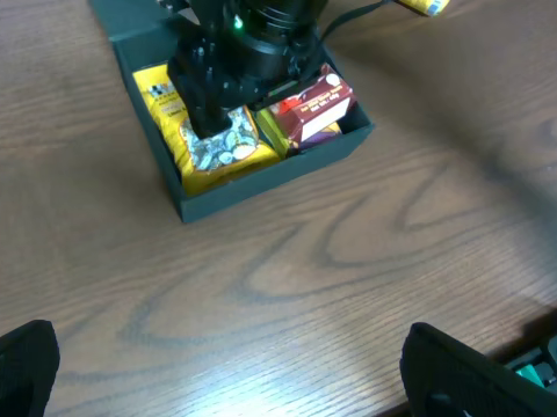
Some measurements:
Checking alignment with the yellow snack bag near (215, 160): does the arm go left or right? It's left for the yellow snack bag near (215, 160).
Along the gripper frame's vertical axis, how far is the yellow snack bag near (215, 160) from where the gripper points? You'd move 5.2 cm down.
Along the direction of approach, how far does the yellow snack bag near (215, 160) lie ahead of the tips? About 29.7 cm along the axis.
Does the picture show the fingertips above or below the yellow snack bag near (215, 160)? In the picture, the fingertips are below the yellow snack bag near (215, 160).
